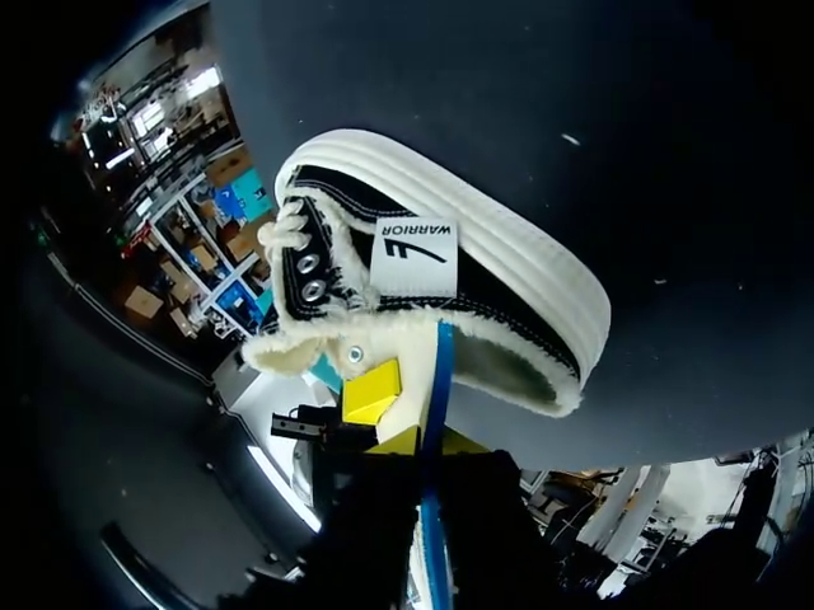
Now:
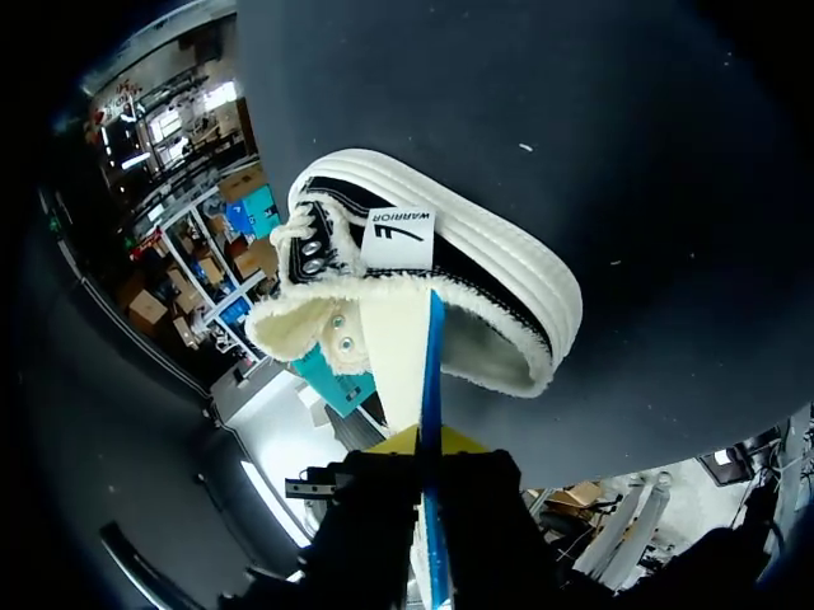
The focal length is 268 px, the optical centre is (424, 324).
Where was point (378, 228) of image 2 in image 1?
[389, 243]
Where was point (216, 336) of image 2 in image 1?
[214, 322]
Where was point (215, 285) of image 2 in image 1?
[209, 271]
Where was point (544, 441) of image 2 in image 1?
[557, 433]
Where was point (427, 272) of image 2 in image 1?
[453, 303]
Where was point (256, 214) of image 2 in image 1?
[246, 197]
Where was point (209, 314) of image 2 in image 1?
[205, 301]
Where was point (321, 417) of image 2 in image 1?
[323, 394]
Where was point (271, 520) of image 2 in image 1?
[281, 502]
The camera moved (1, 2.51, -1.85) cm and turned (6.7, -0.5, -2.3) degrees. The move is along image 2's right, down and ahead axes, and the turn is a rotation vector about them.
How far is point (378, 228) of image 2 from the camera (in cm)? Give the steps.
Same point in image 1: (389, 243)
Lens distortion: small
Corrected for the turn = (389, 243) rotated by (-6.7, 0.5, 2.3) degrees = (395, 275)
Parallax in y = 275 - 228 = 47 px
Pixels from centre = 275 - 324 = -49 px
Depth = (focal length * move down - pixels from centre * move ahead) / parallax = (268 * 2.51 - (-49) * (-1.85)) / 47 = (672.68 - 90.65) / 47 = 582.03 / 47 = 12.4 cm
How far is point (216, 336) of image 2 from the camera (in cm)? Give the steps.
Same point in image 1: (214, 322)
Lens distortion: too large to triangulate
Estimated depth ≈ 261.6 cm
